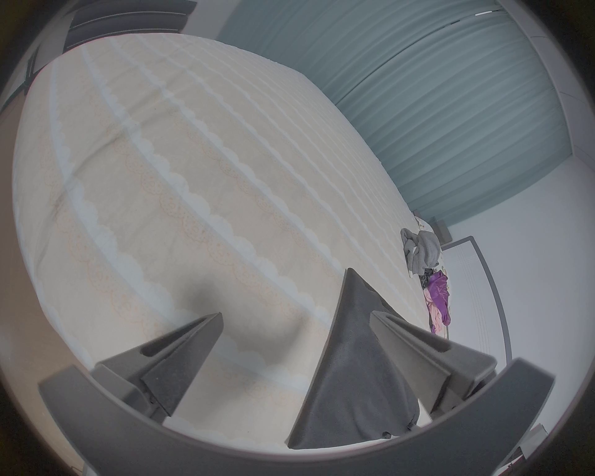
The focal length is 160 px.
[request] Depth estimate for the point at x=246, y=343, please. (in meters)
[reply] About 0.11 m.
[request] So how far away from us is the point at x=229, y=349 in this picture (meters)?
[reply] Depth: 0.10 m.
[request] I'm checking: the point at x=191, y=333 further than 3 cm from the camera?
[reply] Yep
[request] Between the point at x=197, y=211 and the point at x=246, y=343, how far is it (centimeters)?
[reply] Roughly 12 cm.
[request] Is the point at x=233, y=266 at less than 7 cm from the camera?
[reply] Nope
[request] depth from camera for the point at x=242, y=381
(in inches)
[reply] 4 in, roughly.
